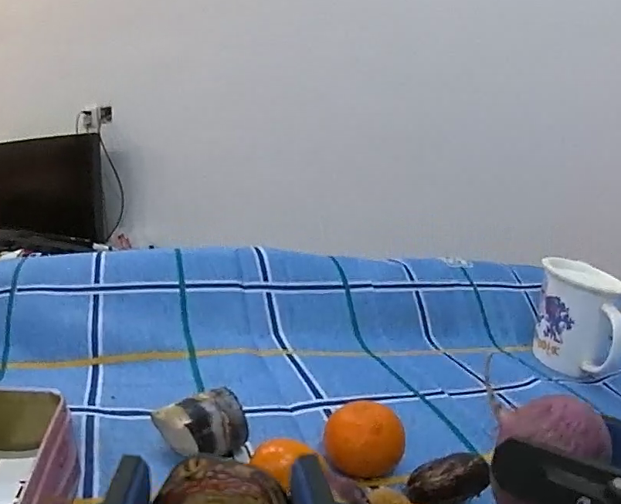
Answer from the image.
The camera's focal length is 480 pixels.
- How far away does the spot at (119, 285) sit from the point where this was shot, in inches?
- The spot at (119, 285) sits about 15.6 inches away.
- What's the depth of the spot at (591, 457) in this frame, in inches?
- 5.1 inches, roughly.
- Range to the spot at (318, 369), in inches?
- Close to 14.2 inches.
